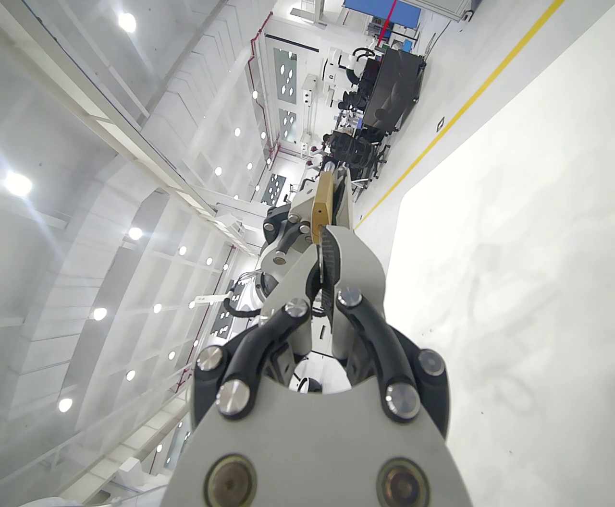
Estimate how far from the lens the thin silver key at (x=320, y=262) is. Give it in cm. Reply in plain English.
The thin silver key at (x=320, y=262) sits about 13 cm away.
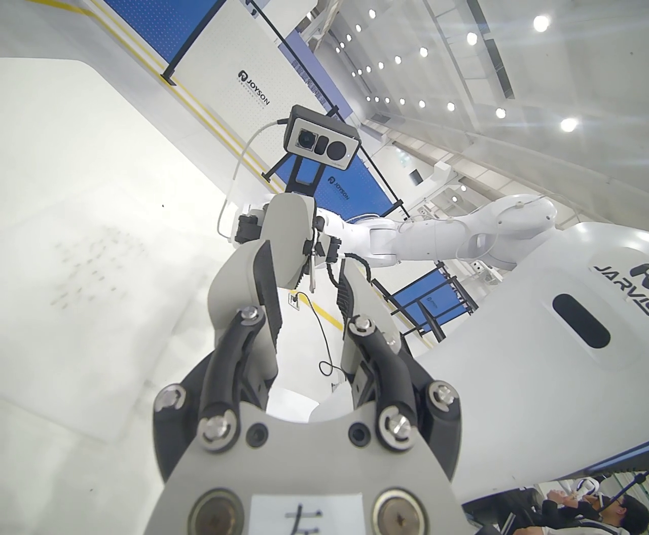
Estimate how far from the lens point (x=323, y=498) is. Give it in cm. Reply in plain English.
Point (x=323, y=498) sits about 5 cm away.
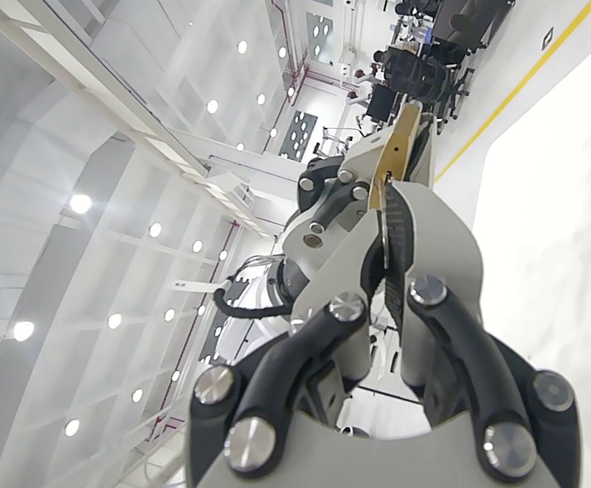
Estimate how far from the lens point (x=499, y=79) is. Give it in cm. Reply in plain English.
Point (x=499, y=79) sits about 260 cm away.
